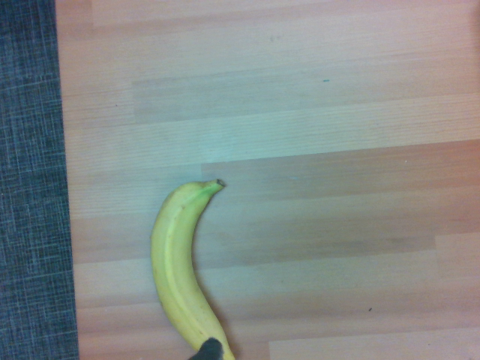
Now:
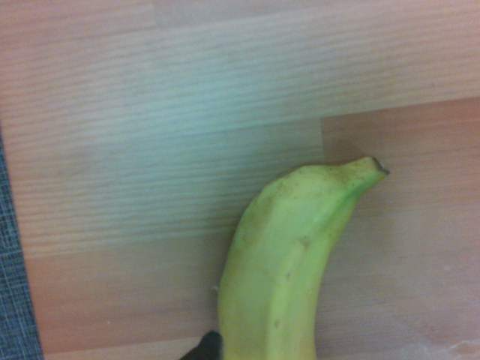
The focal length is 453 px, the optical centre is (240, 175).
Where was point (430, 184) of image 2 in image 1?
[245, 193]
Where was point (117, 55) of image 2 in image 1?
[118, 134]
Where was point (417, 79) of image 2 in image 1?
[240, 150]
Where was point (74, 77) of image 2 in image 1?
[99, 142]
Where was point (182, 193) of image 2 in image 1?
[140, 193]
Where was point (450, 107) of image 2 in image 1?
[253, 161]
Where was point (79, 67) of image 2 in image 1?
[102, 139]
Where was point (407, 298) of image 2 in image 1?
[235, 243]
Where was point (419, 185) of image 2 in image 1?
[241, 193]
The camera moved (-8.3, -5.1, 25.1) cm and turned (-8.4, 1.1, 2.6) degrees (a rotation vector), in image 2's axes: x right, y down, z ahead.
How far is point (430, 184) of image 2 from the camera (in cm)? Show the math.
In image 1: (245, 193)
Lens distortion: small
With the camera's turn undone = (245, 193) rotated by (8.4, -1.1, -2.6) degrees = (236, 126)
Disparity in x = 236 - 430 = -194 px
Pixels from centre = 236 - 240 = -4 px
Depth = (focal length * move right - pixels from centre * move ahead) / disparity = (453 * (-8.3) - (-4) * 25.1) / (-194) = (-3759.9 - (-100.4)) / (-194) = -3659.5 / (-194) = 18.9 cm
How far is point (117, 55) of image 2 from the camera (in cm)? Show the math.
In image 1: (118, 134)
Lens distortion: small
With the camera's turn undone = (118, 134) rotated by (8.4, -1.1, -2.6) degrees = (102, 71)
Disparity in y = 71 - 55 = 16 px
Pixels from centre = 71 - 175 = -104 px
Depth = (focal length * move down - pixels from centre * move ahead) / disparity = (453 * (-5.1) - (-104) * 25.1) / 16 = (-2310.3 - (-2610.4)) / 16 = 300.1 / 16 = 18.8 cm
